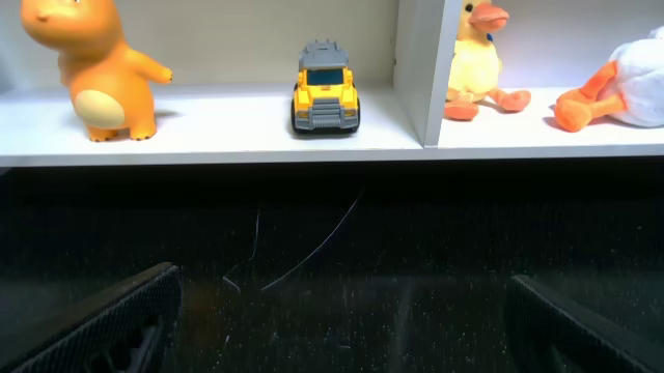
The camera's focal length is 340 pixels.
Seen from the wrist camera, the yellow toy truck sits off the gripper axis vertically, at 1.3 centimetres up.
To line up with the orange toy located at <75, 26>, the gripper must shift left.
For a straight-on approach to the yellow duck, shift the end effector 13.3 centimetres to the right and 3.6 centimetres up.
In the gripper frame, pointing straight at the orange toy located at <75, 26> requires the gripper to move up.
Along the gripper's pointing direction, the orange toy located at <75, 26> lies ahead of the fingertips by 19.3 centimetres.
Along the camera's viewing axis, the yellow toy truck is 28.6 centimetres out.
